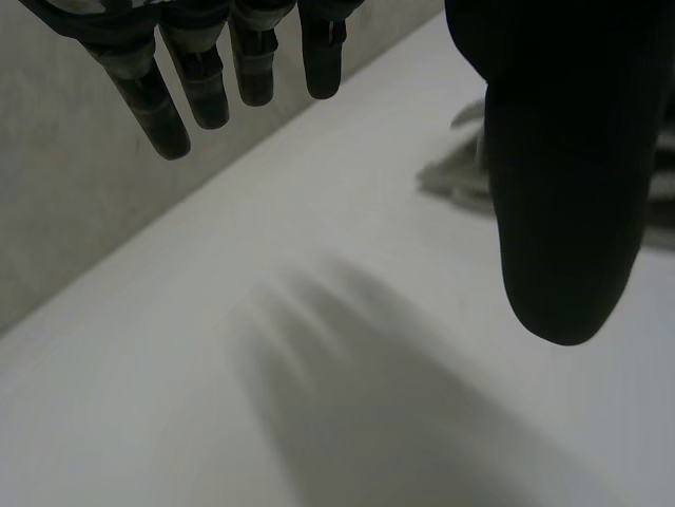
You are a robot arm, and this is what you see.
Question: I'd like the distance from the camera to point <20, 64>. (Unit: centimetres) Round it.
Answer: It's about 49 cm away.

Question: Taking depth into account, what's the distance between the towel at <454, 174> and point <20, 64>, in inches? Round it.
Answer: 21 in or so.

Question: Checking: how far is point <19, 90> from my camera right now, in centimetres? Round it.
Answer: It's about 50 cm away.

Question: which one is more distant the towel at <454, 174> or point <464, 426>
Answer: The towel at <454, 174> lies farther out.

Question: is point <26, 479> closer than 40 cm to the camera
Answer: Yes.

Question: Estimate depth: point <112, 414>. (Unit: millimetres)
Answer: It's about 282 mm away.

